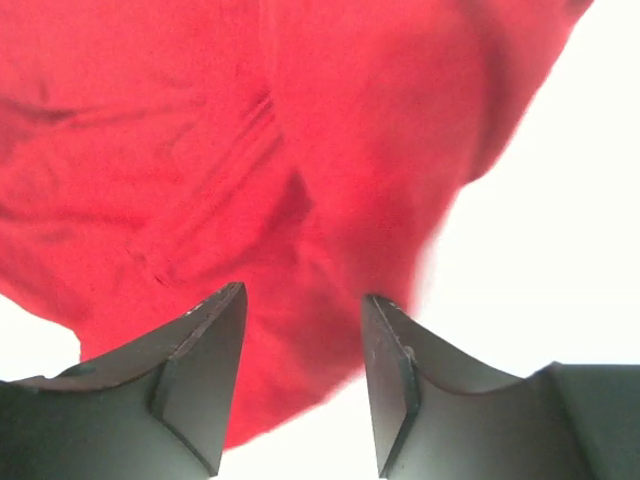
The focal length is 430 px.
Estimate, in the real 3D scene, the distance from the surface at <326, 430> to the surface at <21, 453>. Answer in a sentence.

They're about 20.0 centimeters apart.

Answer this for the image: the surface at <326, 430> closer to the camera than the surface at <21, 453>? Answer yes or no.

No

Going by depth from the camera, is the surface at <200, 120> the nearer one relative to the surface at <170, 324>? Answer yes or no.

No

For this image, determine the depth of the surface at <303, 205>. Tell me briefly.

Roughly 19.1 centimeters.

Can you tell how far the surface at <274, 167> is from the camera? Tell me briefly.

Somewhere near 19.3 centimeters.

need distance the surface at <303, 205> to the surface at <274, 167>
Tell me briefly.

approx 2.2 centimeters

